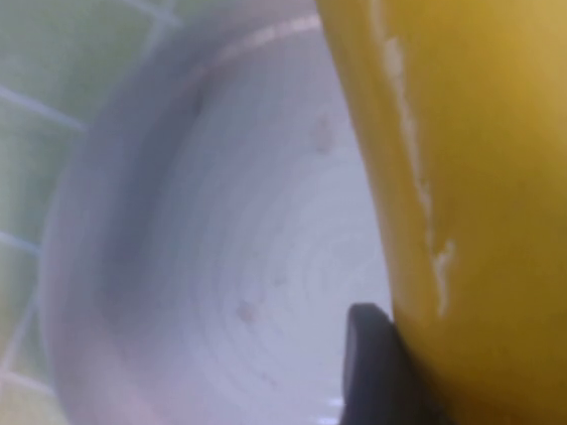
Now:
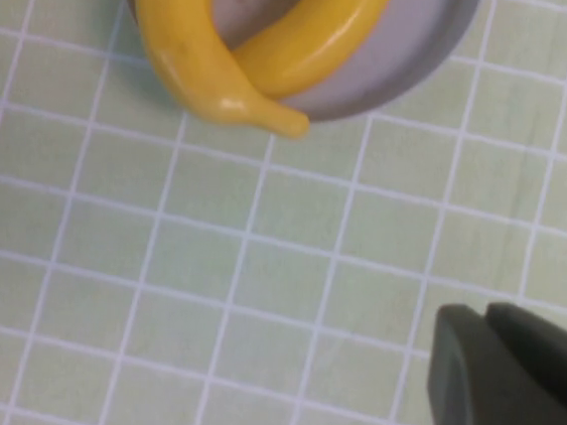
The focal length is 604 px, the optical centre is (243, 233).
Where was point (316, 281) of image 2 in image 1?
out of view
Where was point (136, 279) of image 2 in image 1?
out of view
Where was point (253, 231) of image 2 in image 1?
out of view
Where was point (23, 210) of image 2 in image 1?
out of view
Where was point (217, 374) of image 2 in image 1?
out of view
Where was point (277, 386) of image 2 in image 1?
out of view
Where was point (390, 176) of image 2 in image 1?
out of view
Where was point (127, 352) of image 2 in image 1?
out of view
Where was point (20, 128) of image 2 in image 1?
out of view
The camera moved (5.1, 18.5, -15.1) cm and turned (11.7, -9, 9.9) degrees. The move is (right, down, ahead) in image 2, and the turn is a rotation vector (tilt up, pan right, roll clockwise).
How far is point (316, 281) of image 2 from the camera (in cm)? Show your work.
In image 1: out of view, so can't triangulate
Depth ≈ 32.0 cm
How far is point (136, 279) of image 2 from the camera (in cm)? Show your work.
In image 1: out of view, so can't triangulate
Depth ≈ 31.7 cm
